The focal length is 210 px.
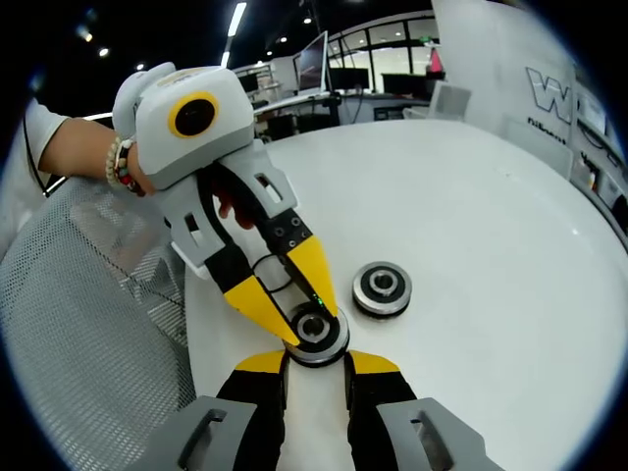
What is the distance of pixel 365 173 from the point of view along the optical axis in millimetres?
297

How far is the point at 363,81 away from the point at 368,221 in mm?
2902

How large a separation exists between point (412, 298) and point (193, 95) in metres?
0.19

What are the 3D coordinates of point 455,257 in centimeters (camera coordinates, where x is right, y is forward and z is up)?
(12.9, 16.1, -0.7)

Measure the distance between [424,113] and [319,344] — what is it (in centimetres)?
194.6

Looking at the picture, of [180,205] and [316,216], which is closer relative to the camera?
[180,205]

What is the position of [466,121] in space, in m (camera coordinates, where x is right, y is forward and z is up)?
(1.318, 1.193, 1.134)

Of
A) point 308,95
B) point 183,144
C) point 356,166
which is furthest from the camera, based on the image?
point 308,95

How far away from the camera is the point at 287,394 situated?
0.10 m

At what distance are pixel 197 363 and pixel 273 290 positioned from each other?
87mm

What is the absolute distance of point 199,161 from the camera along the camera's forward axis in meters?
0.10

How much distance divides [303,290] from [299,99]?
2.102 ft

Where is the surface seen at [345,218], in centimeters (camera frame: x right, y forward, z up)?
(3.2, 22.0, 3.4)

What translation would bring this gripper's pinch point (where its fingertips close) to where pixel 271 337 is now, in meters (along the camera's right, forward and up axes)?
(-0.036, 0.010, 0.000)

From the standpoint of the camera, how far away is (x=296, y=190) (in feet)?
0.92

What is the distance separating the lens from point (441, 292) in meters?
0.14

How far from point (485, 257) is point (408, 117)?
1769mm

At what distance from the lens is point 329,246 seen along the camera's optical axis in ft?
0.63

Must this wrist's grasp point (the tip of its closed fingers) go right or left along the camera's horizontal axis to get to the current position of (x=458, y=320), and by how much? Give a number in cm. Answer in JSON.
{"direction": "right", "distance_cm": 10.1}

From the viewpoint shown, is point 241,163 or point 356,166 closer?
point 241,163

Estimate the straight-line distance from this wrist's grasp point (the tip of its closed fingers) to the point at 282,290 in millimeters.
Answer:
57

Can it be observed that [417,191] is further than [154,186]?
Yes

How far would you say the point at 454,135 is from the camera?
19.15 inches

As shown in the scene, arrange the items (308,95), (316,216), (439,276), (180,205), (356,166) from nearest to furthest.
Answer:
(180,205) → (439,276) → (316,216) → (356,166) → (308,95)

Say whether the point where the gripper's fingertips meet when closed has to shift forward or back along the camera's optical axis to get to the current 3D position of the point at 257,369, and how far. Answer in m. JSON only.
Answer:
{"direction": "back", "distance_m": 0.043}

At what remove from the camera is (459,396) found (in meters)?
0.08

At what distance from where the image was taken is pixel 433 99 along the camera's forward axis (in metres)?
1.05
